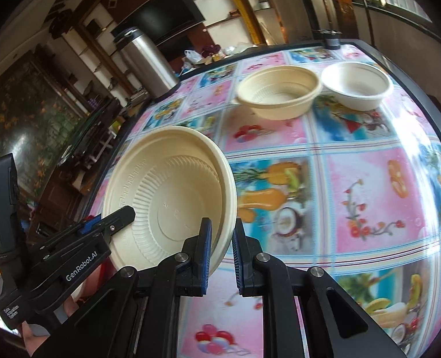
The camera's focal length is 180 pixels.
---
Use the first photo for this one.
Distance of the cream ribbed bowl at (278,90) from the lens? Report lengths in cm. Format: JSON {"value_cm": 30.3}
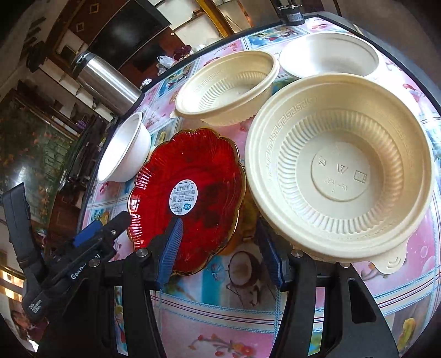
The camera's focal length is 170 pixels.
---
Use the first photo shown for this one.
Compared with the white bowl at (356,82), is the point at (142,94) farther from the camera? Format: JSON {"value": true}
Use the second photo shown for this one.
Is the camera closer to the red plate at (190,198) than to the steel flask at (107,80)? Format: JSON {"value": true}
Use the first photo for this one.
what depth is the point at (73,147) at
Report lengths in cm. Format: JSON {"value_cm": 127.3}
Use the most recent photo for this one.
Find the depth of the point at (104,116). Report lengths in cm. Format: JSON {"value_cm": 250.4}
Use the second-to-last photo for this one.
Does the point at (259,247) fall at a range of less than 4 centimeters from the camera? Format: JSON {"value": false}
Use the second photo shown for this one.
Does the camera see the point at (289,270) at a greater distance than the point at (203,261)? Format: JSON {"value": false}
